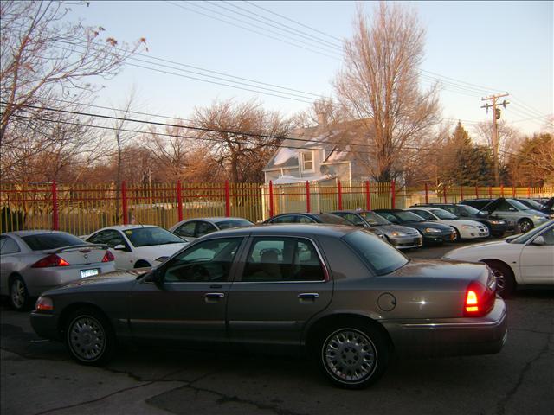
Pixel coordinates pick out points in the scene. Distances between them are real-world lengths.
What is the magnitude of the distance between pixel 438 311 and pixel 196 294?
7.76 ft

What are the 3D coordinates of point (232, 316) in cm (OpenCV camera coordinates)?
(-44, 109, 498)

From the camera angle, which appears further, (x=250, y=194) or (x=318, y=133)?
(x=318, y=133)

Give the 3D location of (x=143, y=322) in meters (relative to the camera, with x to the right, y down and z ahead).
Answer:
(-1.43, 1.23, 5.39)

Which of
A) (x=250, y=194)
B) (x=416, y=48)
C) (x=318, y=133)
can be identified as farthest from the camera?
(x=318, y=133)

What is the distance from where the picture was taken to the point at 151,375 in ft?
17.4

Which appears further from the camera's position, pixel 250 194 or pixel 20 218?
pixel 250 194

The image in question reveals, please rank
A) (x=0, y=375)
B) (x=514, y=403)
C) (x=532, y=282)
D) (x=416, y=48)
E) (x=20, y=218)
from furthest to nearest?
(x=416, y=48), (x=20, y=218), (x=532, y=282), (x=0, y=375), (x=514, y=403)

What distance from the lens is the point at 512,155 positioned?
64.4m

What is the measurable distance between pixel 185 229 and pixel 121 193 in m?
3.89

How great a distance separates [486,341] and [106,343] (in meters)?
3.94

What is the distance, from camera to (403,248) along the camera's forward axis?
15906 millimetres

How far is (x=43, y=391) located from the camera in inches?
197

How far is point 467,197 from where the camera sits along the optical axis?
38406 mm

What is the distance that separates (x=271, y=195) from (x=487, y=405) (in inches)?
706

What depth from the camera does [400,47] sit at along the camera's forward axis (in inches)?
1206

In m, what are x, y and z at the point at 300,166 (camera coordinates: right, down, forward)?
(2.08, -3.60, 44.00)

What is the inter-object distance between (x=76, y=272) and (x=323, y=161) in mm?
34451

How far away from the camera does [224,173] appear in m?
47.2

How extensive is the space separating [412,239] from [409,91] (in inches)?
685

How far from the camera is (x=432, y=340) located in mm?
4402

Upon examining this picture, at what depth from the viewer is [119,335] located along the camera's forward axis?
5527 mm

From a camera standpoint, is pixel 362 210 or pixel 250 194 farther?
pixel 250 194
